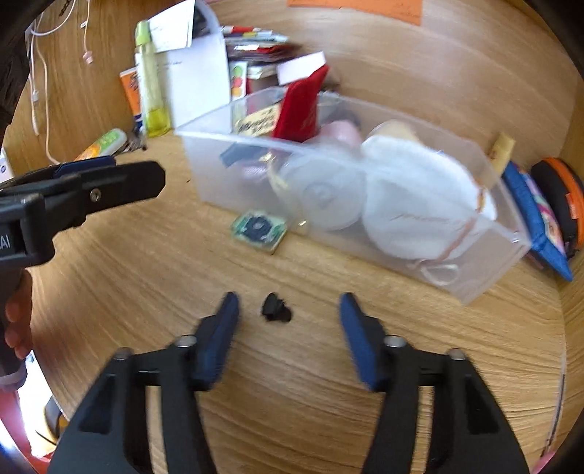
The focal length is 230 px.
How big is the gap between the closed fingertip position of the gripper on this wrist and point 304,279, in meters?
0.025

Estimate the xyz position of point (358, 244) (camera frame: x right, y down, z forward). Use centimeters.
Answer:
(4.9, 0.2, 15.4)

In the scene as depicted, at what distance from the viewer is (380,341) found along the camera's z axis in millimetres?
76

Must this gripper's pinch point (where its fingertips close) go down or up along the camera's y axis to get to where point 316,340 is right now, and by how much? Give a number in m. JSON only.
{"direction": "down", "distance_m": 0.021}

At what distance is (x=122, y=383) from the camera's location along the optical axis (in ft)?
0.153

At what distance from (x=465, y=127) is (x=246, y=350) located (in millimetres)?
408

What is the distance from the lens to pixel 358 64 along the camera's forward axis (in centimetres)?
25.4

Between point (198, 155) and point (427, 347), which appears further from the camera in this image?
point (198, 155)

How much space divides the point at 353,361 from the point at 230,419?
77 mm

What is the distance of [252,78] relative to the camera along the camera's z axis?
24.2 cm

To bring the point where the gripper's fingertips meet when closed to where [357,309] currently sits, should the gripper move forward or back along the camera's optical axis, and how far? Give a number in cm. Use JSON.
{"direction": "back", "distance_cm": 3.0}

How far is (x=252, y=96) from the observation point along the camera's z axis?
20.6 cm

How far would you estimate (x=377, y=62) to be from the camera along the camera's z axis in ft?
0.785

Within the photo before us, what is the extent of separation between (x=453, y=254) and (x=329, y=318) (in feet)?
0.299

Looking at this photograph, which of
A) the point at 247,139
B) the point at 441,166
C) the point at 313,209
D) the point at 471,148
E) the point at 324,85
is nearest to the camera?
the point at 441,166

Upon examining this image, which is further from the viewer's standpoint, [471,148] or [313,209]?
[471,148]

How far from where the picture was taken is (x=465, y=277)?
4.79 inches

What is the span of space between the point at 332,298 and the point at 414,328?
0.202 ft

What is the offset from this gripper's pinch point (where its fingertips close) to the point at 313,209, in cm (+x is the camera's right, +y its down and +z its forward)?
(1.5, -5.8, 2.0)

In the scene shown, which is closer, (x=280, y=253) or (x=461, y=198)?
(x=461, y=198)

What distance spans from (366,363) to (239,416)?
0.075m

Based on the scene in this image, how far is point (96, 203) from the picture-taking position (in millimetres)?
68

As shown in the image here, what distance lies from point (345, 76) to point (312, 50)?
0.229ft

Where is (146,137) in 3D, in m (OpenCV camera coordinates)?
(-0.247, -0.182, 0.303)

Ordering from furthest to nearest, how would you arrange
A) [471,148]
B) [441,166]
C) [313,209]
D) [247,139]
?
[471,148], [313,209], [247,139], [441,166]

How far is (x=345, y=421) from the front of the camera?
0.090 metres

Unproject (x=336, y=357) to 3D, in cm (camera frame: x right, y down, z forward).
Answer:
(2.8, 6.6, 11.6)
